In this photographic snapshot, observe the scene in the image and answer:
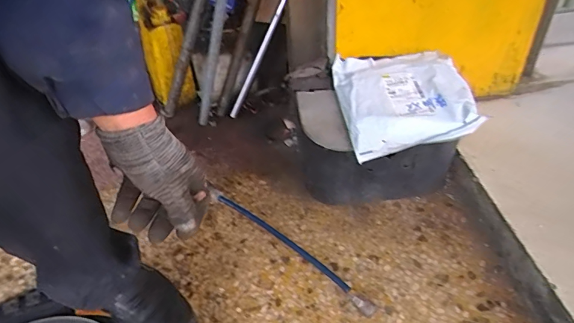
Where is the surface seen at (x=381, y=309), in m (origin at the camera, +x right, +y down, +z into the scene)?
(0.172, 0.270, 0.744)

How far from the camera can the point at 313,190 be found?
96.6cm

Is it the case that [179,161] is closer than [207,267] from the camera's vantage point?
Yes

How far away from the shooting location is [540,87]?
1.185 metres

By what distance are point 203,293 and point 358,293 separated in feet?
0.980

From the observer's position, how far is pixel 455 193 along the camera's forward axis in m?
0.939

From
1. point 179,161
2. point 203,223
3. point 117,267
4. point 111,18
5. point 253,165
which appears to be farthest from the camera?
point 253,165

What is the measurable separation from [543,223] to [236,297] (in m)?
0.626

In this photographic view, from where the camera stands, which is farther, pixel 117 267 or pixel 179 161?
pixel 117 267

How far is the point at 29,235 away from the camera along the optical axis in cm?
39.0

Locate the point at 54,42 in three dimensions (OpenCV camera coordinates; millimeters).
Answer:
(-167, -85, 292)

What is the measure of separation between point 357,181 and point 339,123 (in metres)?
0.139

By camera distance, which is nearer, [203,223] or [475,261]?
[475,261]

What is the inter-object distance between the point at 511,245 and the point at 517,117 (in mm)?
489

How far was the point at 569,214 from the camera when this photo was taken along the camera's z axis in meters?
0.831

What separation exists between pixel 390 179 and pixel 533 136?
1.584ft

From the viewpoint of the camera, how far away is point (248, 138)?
115.6 cm

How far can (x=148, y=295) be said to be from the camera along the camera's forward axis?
0.644 meters

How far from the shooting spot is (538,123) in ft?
3.646

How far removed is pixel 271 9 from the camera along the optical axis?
1.106 meters

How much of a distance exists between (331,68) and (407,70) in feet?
0.554

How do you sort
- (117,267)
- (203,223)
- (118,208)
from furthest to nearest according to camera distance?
(203,223), (117,267), (118,208)

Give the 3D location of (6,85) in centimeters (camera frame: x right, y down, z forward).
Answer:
(-22.2, -6.0, 32.2)
